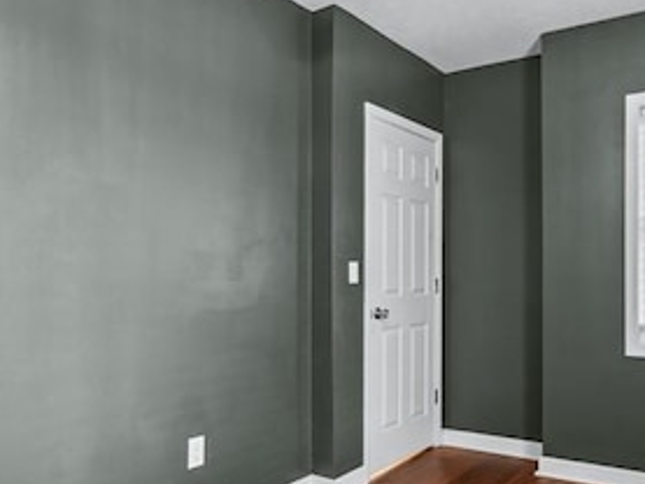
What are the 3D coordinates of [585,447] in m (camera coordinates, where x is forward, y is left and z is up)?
(3.17, -1.46, -1.14)

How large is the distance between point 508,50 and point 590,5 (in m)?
0.71

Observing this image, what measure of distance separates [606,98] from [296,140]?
1.70m

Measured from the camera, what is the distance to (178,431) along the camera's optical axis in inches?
102

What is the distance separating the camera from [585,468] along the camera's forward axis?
3.15m

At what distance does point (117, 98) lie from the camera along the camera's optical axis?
2.48m

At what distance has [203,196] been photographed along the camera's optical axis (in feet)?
9.08

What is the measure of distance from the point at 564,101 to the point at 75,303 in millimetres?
2702

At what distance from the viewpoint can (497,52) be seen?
3832mm

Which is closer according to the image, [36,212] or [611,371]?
[36,212]

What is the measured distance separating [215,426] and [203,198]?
39.2 inches

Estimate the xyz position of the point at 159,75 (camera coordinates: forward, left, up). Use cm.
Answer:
(263, 63, 66)

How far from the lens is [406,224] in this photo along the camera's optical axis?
3.77 meters

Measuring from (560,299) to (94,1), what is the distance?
8.64ft

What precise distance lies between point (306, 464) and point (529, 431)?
4.90 feet

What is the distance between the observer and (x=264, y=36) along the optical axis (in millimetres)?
3102

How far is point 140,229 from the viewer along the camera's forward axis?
2525 mm

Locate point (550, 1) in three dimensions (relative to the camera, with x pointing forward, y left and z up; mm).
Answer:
(3084, -1178, 1222)

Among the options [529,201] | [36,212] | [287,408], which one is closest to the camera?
[36,212]

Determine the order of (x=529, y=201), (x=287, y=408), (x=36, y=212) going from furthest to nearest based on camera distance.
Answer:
1. (x=529, y=201)
2. (x=287, y=408)
3. (x=36, y=212)

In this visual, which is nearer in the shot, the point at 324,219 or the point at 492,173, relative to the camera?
the point at 324,219

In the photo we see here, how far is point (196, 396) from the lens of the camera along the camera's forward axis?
268 cm
